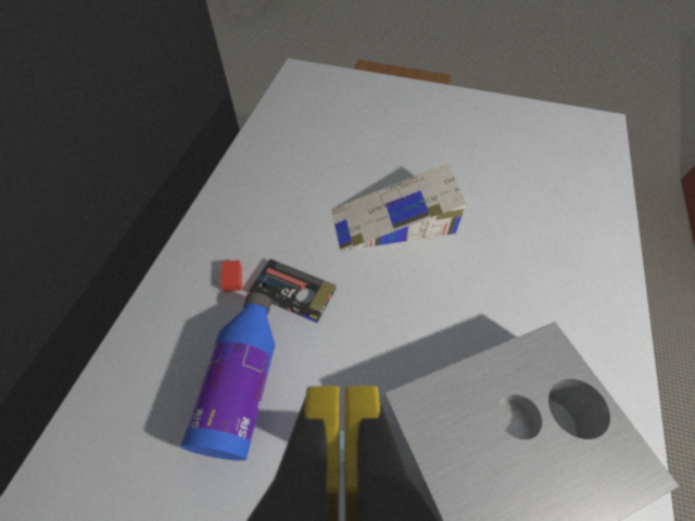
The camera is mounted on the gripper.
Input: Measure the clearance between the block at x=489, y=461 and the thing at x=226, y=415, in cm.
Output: 11.9
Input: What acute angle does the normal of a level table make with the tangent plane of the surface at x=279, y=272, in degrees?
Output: 90
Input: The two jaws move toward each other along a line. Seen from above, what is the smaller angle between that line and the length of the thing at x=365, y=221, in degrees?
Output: 10
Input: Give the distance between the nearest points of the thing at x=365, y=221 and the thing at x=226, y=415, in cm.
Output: 12.1
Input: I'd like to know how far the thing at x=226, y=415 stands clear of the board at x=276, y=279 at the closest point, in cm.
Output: 1.3
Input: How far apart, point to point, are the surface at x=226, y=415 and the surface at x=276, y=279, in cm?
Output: 18.0
